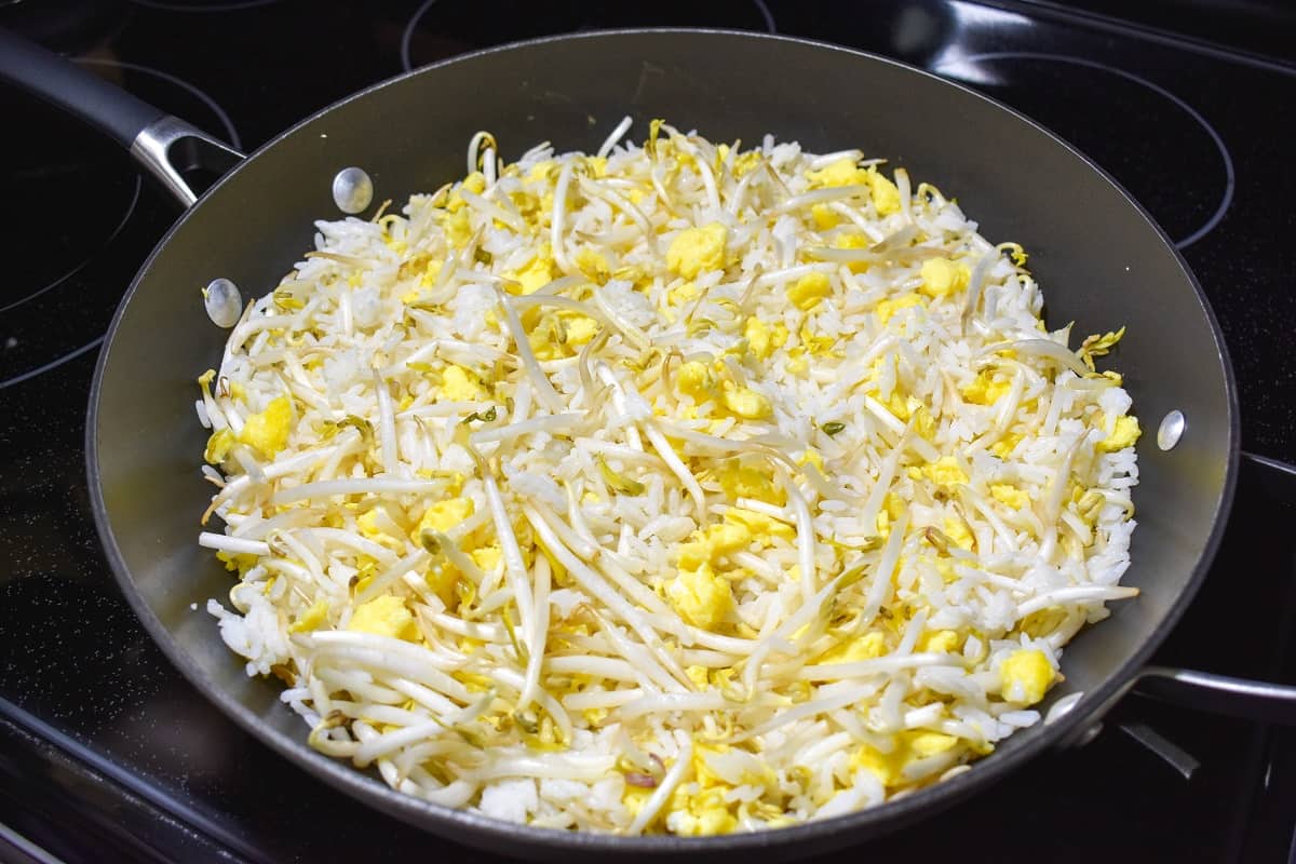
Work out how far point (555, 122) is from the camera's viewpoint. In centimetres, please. about 51.7 centimetres
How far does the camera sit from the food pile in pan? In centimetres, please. about 42.0 centimetres
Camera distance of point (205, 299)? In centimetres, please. about 45.8 centimetres
